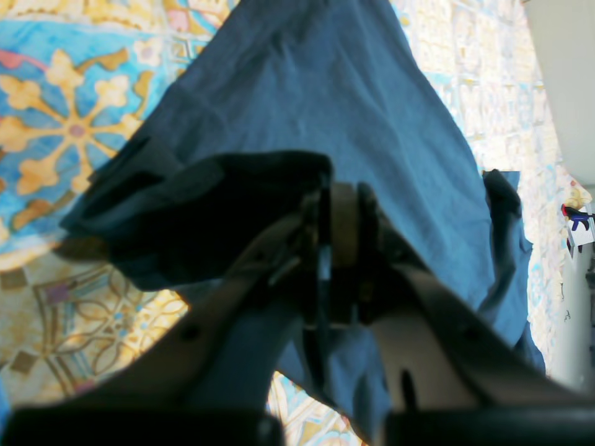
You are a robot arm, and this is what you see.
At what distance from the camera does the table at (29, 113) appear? 5.7in.
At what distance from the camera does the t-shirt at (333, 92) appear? 9.9in.
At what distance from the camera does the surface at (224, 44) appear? 7.8in.
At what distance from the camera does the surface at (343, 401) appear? 9.1in.
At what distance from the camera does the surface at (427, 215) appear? 12.8in.
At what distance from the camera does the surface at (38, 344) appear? 5.7in.
